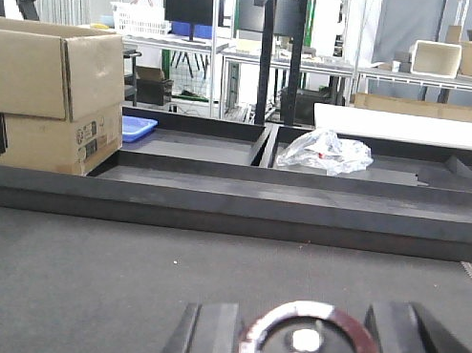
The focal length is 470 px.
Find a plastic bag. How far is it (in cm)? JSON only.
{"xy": [319, 148], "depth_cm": 150.4}
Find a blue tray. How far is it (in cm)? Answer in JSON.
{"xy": [137, 128], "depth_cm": 160.6}
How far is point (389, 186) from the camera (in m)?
1.035
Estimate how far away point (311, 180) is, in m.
1.043
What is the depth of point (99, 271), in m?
0.670
